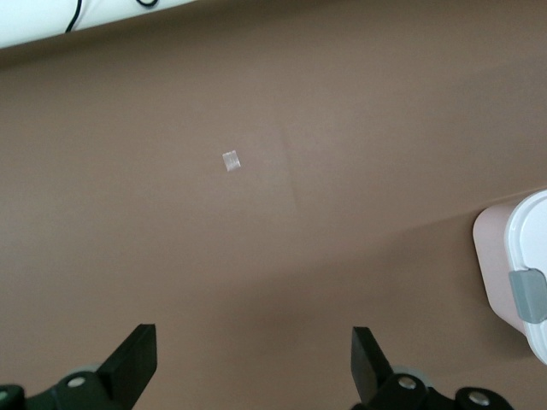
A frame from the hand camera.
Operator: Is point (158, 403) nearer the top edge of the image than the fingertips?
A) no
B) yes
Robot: A) no
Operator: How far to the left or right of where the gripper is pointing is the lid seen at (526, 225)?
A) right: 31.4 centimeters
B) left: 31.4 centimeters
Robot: A) right: 31.4 centimeters
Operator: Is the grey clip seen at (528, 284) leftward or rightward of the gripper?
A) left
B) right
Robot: B) right
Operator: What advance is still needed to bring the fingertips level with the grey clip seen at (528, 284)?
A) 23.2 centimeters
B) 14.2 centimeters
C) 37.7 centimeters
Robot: A) 23.2 centimeters
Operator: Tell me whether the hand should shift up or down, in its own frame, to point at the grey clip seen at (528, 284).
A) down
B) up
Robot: A) down
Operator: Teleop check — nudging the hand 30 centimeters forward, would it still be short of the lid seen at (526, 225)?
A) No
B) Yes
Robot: A) No
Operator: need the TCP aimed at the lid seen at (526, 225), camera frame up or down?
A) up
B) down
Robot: A) up
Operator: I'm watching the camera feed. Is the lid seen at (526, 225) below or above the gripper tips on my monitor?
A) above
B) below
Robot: A) above
